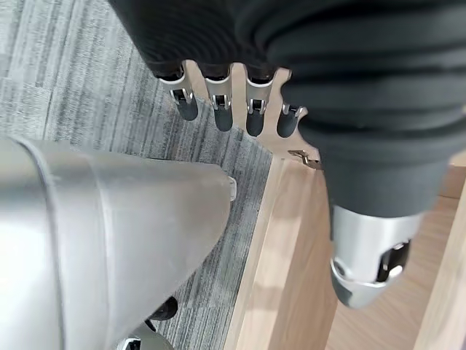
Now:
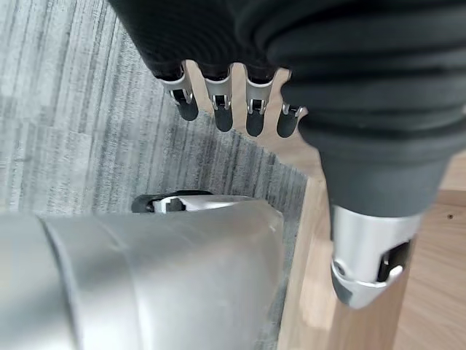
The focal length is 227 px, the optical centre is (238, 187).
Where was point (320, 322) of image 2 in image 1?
[273, 288]
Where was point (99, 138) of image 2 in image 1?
[58, 94]
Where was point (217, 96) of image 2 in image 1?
on the gripper
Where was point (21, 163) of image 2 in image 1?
out of view
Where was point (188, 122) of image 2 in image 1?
[156, 88]
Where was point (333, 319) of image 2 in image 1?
[285, 285]
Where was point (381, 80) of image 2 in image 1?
on the gripper
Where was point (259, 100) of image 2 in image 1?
on the gripper
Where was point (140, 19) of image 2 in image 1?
on the gripper
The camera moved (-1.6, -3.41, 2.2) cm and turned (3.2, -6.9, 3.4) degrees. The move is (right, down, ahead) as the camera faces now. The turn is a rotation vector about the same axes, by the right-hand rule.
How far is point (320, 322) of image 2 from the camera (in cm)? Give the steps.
Same point in image 1: (273, 288)
Lens distortion: small
Corrected for the turn = (273, 288) rotated by (-3.2, 6.9, -3.4) degrees = (310, 304)
Shift in y = 304 - 322 = -18 px
Pixels from centre = 304 - 187 = 117 px
Depth = (focal length · move down - pixels from centre · move ahead) / shift = (227 · (-3.41) - 117 · 2.2) / (-18) = (-774.07 - 257.4) / (-18) = -1031.47 / (-18) = 57.3 cm
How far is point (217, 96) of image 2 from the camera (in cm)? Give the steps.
Same point in image 1: it moves with the camera, so can't triangulate
Depth by eye ≈ 16.1 cm
